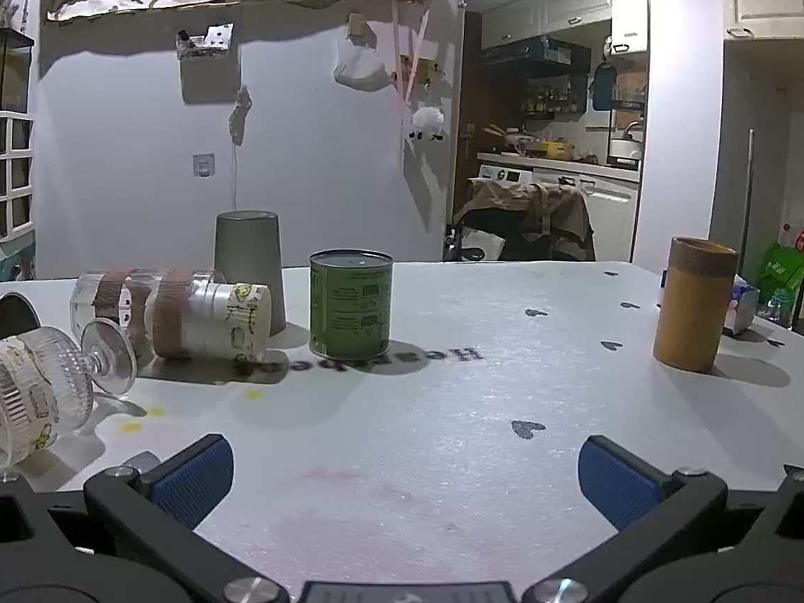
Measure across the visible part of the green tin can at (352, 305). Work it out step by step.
Real span ~ 7.0 cm
Opposite edges: (309, 305), (390, 305)
Apparent span = 390 - 309 = 81 px
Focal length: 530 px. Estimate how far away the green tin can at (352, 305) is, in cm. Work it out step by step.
Distance from the camera = focal length * real span / apparent span = 530 * 7.0 / 81 = 45.8 cm
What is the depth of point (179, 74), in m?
1.12
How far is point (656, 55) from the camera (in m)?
1.85
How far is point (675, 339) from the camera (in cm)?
46.8
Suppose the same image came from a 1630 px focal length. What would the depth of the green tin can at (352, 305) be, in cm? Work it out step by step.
Distance from the camera = focal length * real span / apparent span = 1630 * 7.0 / 81 = 140.9 cm
